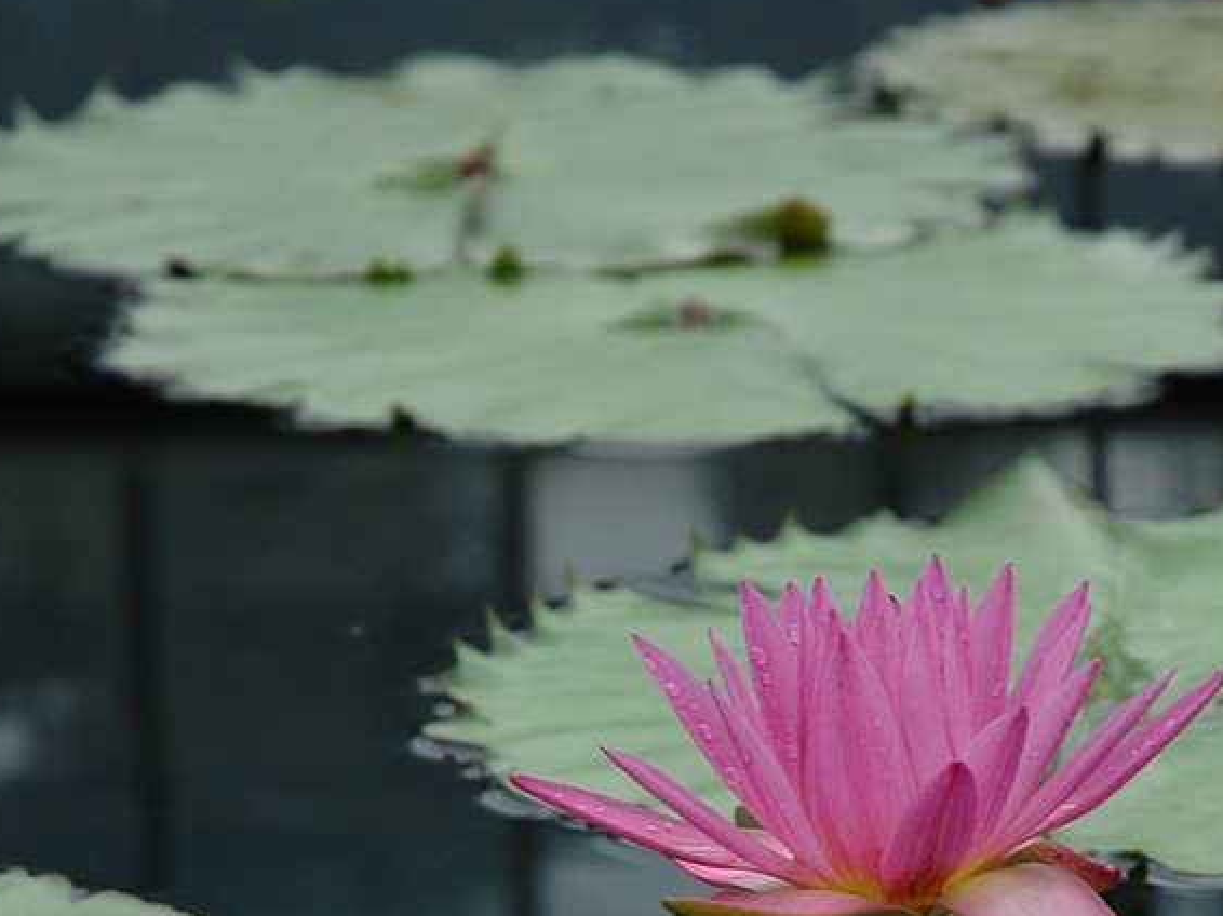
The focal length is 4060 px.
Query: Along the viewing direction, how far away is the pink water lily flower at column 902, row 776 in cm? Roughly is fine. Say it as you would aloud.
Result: eighty-one centimetres
